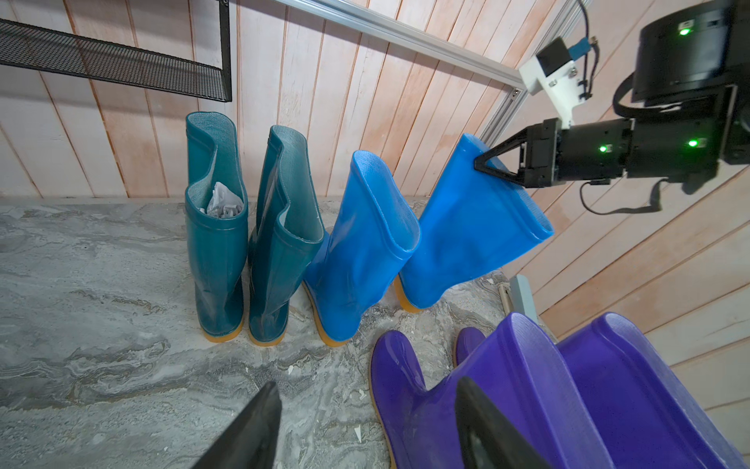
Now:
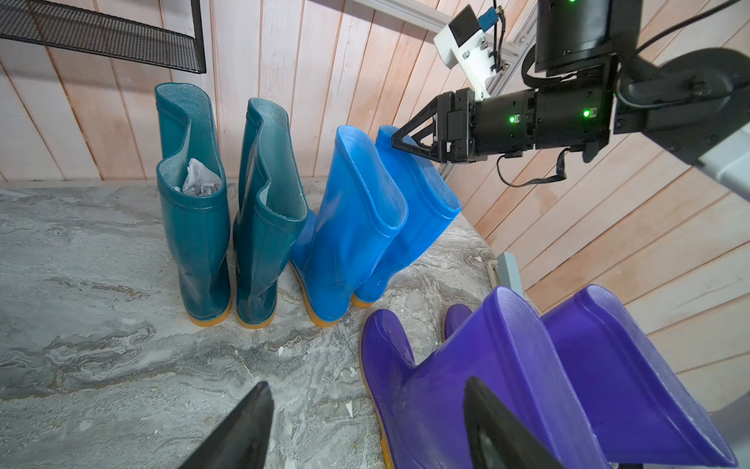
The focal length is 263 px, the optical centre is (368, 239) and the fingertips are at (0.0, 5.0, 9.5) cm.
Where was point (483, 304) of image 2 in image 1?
[497, 329]
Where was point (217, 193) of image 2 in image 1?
[240, 215]
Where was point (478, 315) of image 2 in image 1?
[493, 341]
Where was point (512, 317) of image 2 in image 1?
[527, 344]
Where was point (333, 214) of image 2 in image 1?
[347, 235]
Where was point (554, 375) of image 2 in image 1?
[573, 407]
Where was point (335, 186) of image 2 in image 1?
[350, 208]
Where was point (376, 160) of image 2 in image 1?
[391, 183]
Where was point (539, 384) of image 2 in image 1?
[557, 416]
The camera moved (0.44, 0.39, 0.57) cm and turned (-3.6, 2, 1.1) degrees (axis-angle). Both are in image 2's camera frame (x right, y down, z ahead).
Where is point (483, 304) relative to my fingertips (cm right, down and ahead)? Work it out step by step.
Match in image 1: (497, 329)
Lens distortion: small
With the camera's turn undone = (497, 329) rotated by (3.6, -2, -1.1) degrees = (485, 307)
Shift in y = 307 - 304 = 3 px, too small to triangulate
Estimated depth ≈ 24.8 cm
Right of the camera ≈ 10.9 cm
Down from the camera ≈ 5.7 cm
Offset = (right, down, depth) - fingertips = (10.9, 5.7, 24.8) - (0.0, 5.0, 9.5) = (10.9, 0.7, 15.3) cm
Between the fingers? no
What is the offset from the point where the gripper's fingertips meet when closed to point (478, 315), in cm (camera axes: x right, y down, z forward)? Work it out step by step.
Match in image 1: (493, 341)
Lens distortion: small
With the camera's turn undone = (493, 341) rotated by (3.6, -2, -1.1) degrees = (481, 319)
Shift in y = 319 - 315 = 4 px, too small to triangulate
Estimated depth ≈ 24.8 cm
Right of the camera ≈ 10.4 cm
Down from the camera ≈ 6.7 cm
Offset = (right, down, depth) - fingertips = (10.4, 6.7, 24.8) - (0.0, 5.0, 9.5) = (10.4, 1.7, 15.3) cm
Between the fingers? no
